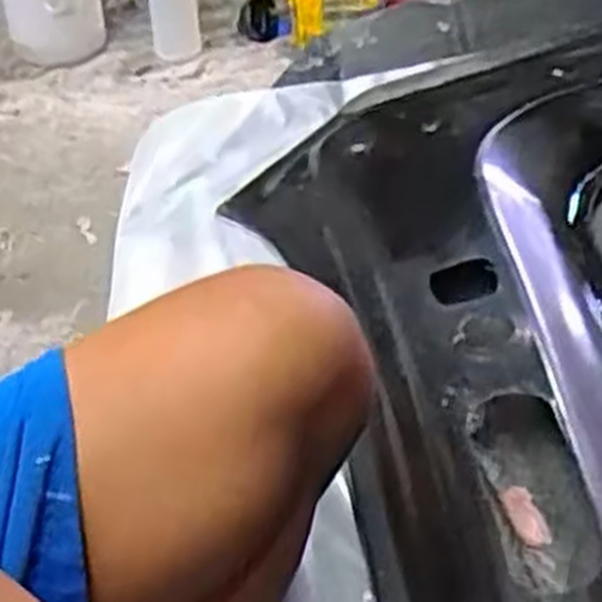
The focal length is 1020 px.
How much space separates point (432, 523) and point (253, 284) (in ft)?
0.58

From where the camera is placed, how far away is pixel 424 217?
30.39 inches

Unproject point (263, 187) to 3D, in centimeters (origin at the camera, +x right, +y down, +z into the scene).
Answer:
(-3.2, -9.7, 88.0)

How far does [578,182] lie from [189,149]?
339 mm

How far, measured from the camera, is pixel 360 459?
25.45 inches

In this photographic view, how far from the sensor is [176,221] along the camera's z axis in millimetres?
877

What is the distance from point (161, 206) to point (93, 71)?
1.02 m

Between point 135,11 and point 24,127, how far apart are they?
45.7 cm

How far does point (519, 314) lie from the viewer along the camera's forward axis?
2.097ft

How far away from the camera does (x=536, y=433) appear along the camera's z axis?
2.034ft

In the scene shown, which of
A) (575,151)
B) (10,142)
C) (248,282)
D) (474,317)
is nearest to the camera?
(248,282)

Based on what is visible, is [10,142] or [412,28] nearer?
[412,28]

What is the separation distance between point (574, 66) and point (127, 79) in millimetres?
1088

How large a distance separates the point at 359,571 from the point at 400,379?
0.427 feet

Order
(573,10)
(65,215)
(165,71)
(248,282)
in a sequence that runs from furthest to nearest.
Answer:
1. (165,71)
2. (65,215)
3. (573,10)
4. (248,282)

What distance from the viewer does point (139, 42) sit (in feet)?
6.30

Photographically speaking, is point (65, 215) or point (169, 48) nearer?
point (65, 215)

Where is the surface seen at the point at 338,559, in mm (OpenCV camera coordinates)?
(21, 147, 583)

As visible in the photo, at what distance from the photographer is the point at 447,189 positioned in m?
0.78

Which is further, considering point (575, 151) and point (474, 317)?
point (575, 151)

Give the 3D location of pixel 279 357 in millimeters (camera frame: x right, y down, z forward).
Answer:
(-10, 26, 469)

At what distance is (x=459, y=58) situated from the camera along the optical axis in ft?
3.03

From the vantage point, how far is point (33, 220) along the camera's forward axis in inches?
55.83
